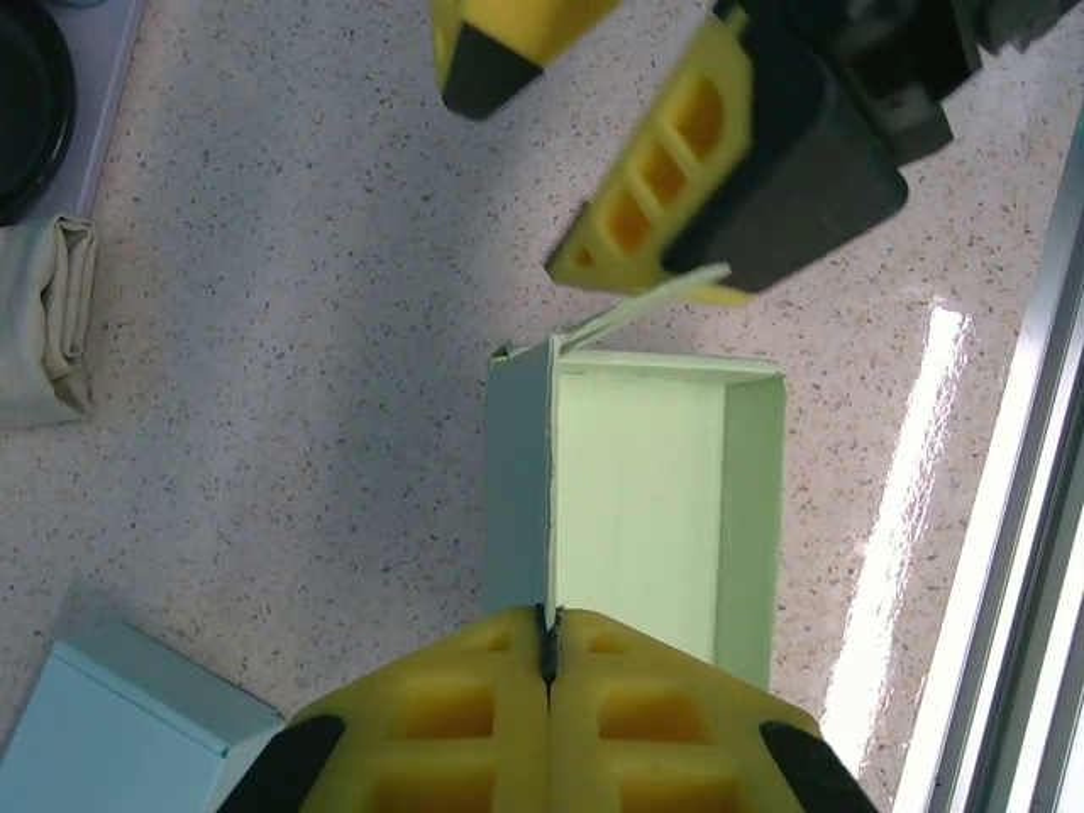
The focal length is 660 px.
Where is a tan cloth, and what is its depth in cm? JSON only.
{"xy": [46, 254], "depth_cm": 32.2}
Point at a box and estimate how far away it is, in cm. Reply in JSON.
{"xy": [634, 464], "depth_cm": 25.0}
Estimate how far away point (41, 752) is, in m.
0.304
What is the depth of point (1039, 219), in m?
0.297
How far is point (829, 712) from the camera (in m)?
0.297
